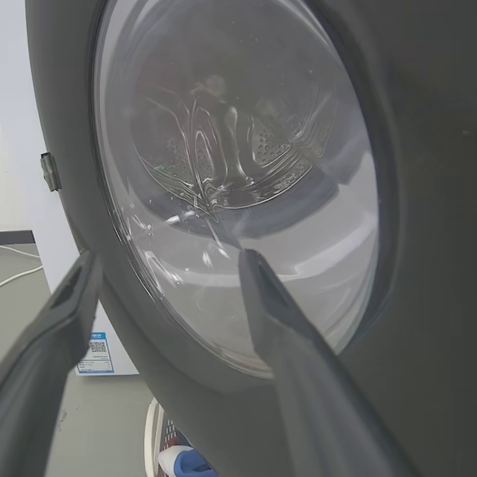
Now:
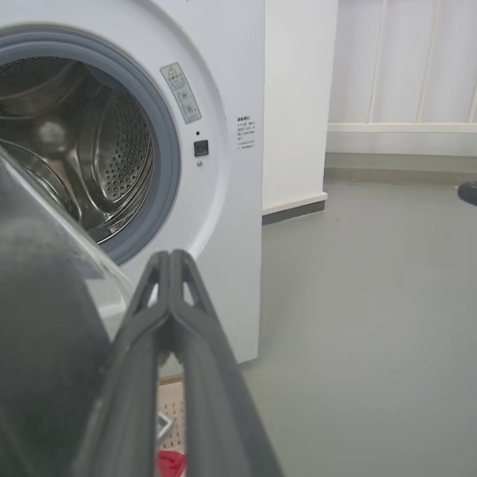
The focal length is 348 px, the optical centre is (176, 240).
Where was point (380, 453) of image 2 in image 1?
out of view
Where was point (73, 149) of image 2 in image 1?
[233, 106]
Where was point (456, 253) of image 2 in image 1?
out of view
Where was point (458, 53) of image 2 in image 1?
out of view
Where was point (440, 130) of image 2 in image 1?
out of view
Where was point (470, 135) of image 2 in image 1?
out of view
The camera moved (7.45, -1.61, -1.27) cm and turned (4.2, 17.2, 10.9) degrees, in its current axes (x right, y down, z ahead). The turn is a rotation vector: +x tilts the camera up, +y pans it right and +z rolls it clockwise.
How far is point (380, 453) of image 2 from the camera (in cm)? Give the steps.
Match in image 1: out of view, so can't triangulate
Depth ~ 56.3 cm
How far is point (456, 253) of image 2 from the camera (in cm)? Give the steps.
Match in image 1: out of view, so can't triangulate
Depth ~ 104.2 cm
